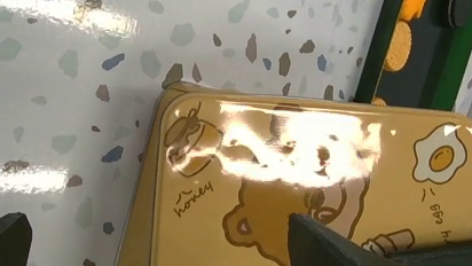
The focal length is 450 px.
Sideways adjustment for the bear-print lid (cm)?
12.0 centimetres right

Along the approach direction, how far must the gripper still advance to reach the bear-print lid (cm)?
6.7 centimetres

